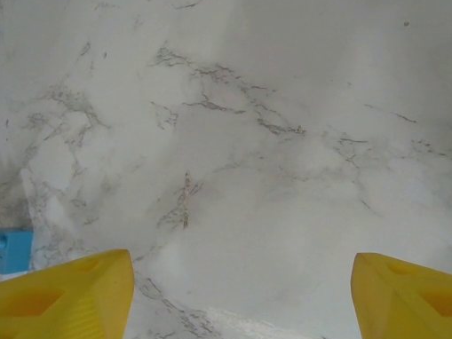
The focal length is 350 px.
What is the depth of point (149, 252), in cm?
22.5
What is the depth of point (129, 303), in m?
0.092
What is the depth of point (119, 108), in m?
0.259
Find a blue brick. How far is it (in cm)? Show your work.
Position in the image: (6, 256)
Endpoints: (3, 274), (8, 228)
Size in the image = sqrt((8 - 3)**2 + (274 - 228)**2) = 46 px
Real size ~ 3.4 cm
Distance = focal length * real size / size in the image = 350 * 3.4 / 46 = 25.9 cm
